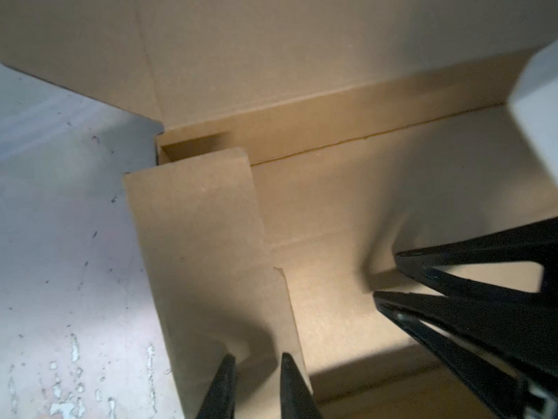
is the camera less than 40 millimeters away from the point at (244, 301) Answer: No
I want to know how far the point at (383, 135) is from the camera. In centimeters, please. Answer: 16.4 centimeters.
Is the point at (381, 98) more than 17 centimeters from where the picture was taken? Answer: No
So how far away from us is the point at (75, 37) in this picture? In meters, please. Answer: About 0.082 meters.
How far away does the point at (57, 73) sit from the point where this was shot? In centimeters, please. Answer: That's 7.9 centimeters.
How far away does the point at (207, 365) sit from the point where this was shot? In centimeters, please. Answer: About 8.8 centimeters from the camera.
